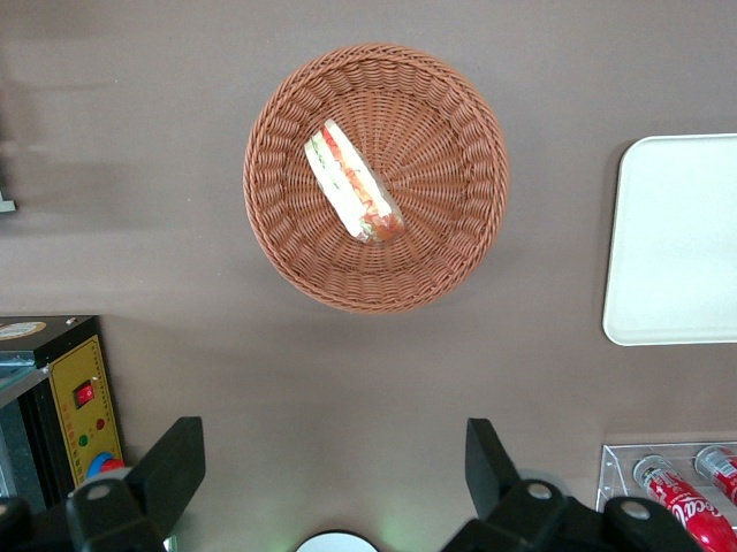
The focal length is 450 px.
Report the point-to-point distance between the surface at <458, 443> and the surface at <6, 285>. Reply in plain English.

From the surface at <458, 443> to the surface at <6, 285> it is 65.4 centimeters.

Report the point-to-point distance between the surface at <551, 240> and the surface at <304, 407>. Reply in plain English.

From the surface at <551, 240> to the surface at <304, 407> it is 40.1 centimeters.

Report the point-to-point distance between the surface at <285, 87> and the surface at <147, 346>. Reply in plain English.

From the surface at <285, 87> to the surface at <147, 346> it is 39.1 centimeters.

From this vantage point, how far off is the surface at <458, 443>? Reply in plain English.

The picture puts the surface at <458, 443> at a depth of 64.4 centimeters.

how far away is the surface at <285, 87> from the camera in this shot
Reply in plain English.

Measured from the camera, the surface at <285, 87> is 46.5 centimeters away.

